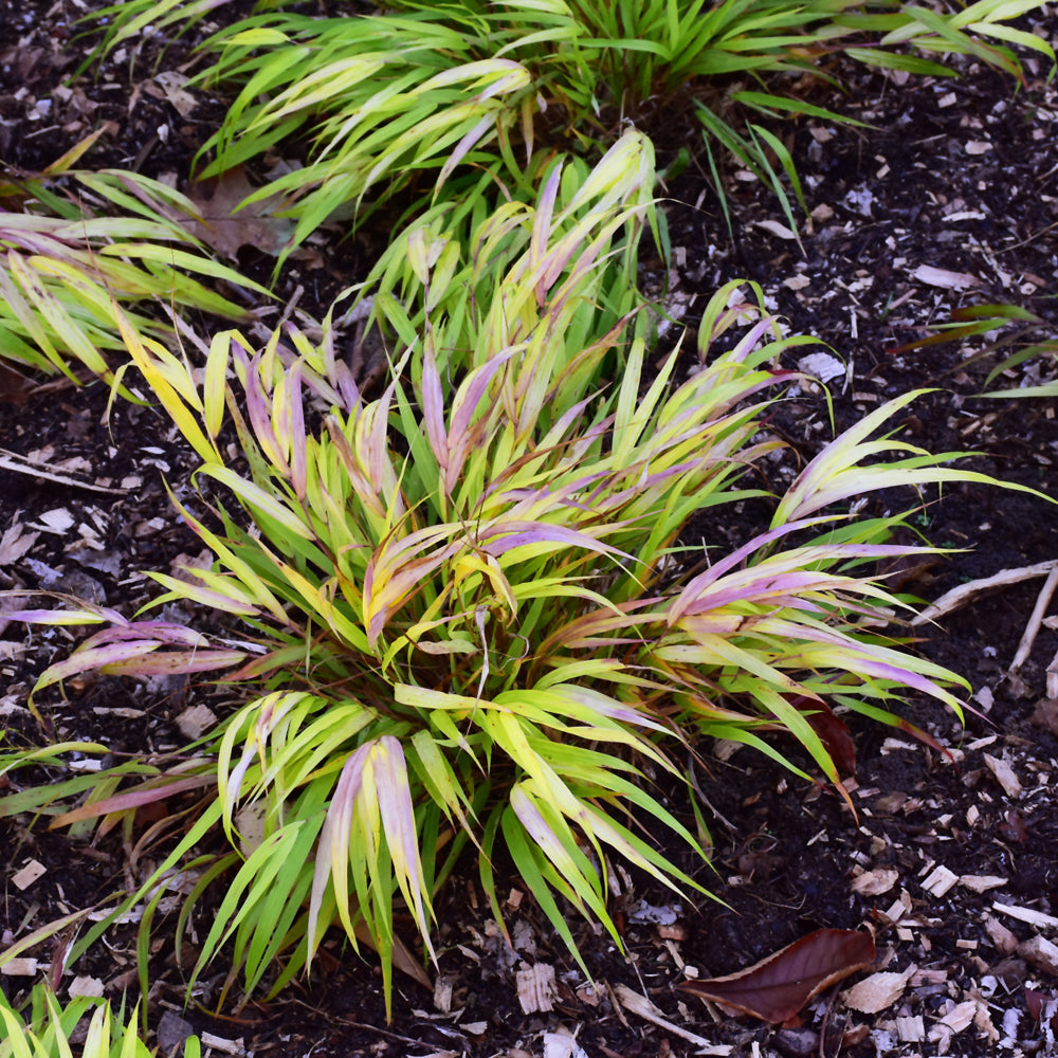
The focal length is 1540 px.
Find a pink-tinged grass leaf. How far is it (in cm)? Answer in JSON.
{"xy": [401, 828], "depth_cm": 65.7}
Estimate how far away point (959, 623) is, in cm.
84.8
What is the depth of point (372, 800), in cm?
67.7
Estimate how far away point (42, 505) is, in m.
0.911
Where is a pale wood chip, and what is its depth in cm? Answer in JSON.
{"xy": [945, 277], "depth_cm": 96.5}
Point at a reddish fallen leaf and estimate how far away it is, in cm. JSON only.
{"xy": [789, 976], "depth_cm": 73.7}
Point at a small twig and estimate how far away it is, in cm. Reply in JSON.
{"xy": [663, 1022], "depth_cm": 73.2}
